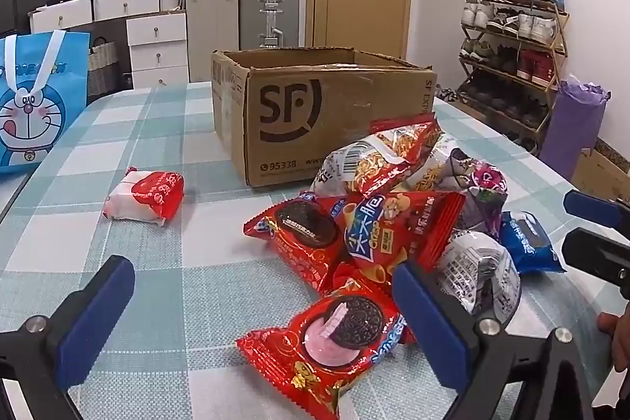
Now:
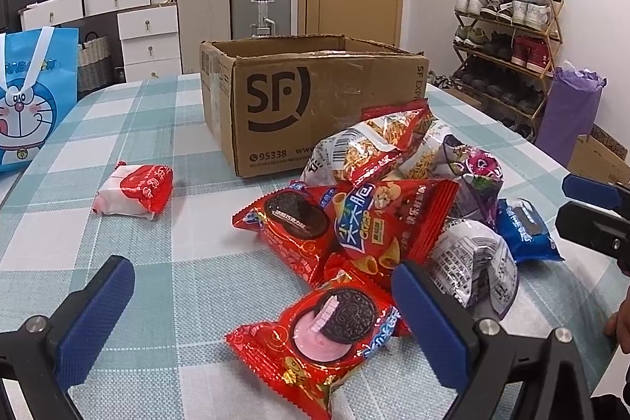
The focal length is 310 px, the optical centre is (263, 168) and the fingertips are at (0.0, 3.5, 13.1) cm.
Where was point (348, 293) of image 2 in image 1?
[357, 300]
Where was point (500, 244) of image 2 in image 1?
[504, 255]
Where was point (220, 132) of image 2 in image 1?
[230, 141]
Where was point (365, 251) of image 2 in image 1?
[374, 260]
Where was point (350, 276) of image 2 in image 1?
[358, 285]
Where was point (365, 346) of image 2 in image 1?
[373, 351]
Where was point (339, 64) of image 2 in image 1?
[349, 77]
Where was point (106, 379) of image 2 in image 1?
[114, 381]
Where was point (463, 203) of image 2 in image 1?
[469, 215]
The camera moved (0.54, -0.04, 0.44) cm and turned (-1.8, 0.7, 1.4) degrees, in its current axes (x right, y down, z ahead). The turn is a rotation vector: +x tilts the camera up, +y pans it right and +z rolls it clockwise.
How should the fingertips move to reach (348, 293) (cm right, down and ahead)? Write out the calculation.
Same point in image 1: (357, 300)
Lens distortion: too large to triangulate
Depth by eye ≈ 14.4 cm
Right of the camera ≈ 4.3 cm
Down from the camera ≈ 6.3 cm
From the fingertips = (right, down, depth) - fingertips = (4.3, 6.3, 14.4) - (0.0, 3.5, 13.1) = (4.3, 2.8, 1.3) cm
Between the fingers? no
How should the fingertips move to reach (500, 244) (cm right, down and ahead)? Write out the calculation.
Same point in image 1: (504, 255)
Lens distortion: too large to triangulate
Depth by eye ≈ 14.5 cm
Right of the camera ≈ 14.6 cm
Down from the camera ≈ 4.7 cm
From the fingertips = (right, down, depth) - fingertips = (14.6, 4.7, 14.5) - (0.0, 3.5, 13.1) = (14.6, 1.2, 1.4) cm
Between the fingers? no
